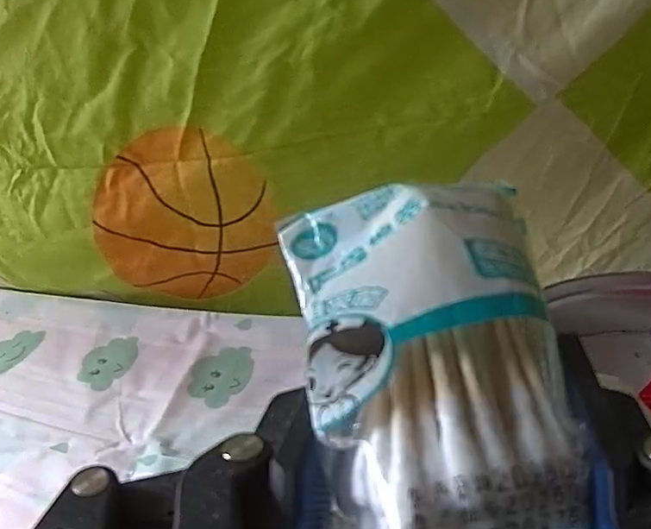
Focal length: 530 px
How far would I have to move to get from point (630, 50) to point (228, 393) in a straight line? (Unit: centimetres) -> roughly 35.2 cm
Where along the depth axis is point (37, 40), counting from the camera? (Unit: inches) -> That's 12.5 in.
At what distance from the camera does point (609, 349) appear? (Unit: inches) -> About 12.9 in from the camera.
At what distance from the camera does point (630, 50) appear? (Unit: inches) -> Its depth is about 11.2 in.
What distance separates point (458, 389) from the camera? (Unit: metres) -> Point (458, 389) sits about 0.085 m away.
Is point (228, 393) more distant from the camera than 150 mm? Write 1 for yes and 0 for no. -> 1
